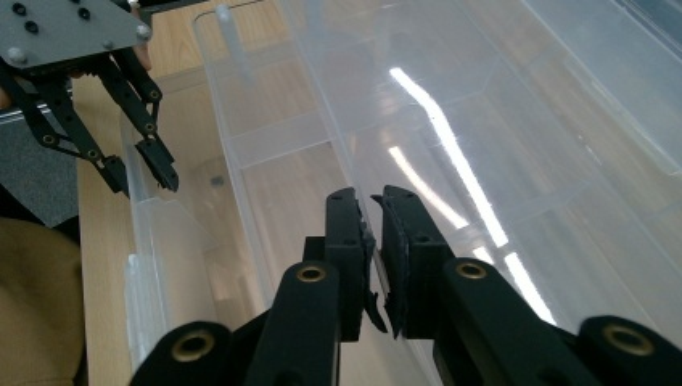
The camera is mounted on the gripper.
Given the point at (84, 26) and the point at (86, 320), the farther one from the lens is the point at (86, 320).
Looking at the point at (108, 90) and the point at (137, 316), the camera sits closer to the point at (137, 316).
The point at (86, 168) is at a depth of 13.6 inches.
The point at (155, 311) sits 7.5 inches from the camera.
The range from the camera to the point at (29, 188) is 41.0 inches.
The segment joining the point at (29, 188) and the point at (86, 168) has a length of 38.3 inches.
